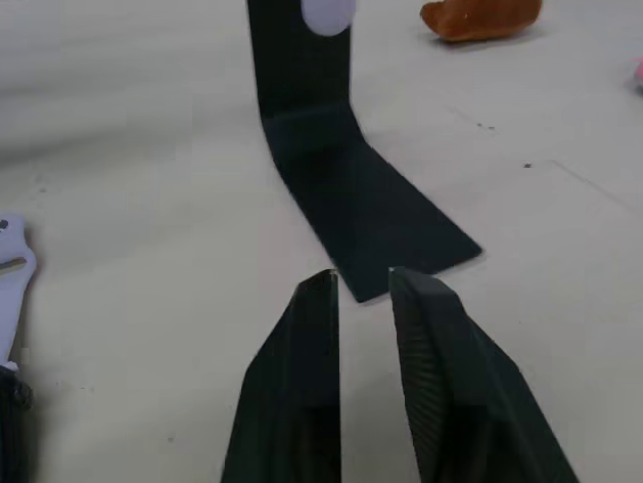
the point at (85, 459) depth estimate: 102 mm.
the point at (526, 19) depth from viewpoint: 351 mm.
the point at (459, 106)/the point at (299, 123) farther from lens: The point at (459, 106).
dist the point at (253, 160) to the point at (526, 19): 303 mm.
